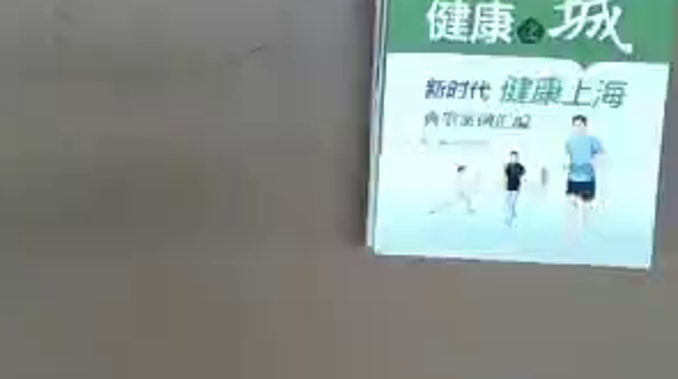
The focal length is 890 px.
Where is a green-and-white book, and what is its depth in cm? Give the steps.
Pixel: (529, 63)
Edge pixels: (374, 55), (670, 71)
Apparent size = √((670 - 374)² + (71 - 55)²) = 296 px
True size ≈ 18.0 cm
Depth = focal length · true size / apparent size = 890 · 18.0 / 296 = 54.1 cm
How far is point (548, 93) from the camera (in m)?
0.538
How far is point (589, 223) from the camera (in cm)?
54.9
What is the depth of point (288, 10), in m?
0.571
